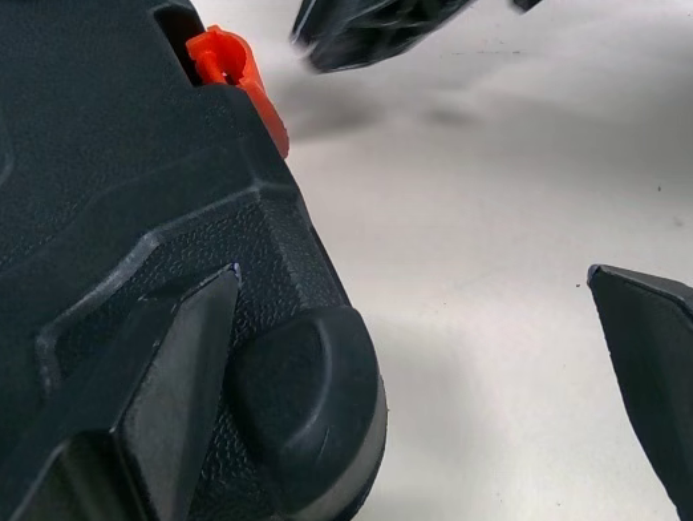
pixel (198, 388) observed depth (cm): 8
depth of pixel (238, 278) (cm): 10
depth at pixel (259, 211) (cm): 11
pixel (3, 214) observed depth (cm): 11
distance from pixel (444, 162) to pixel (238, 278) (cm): 11
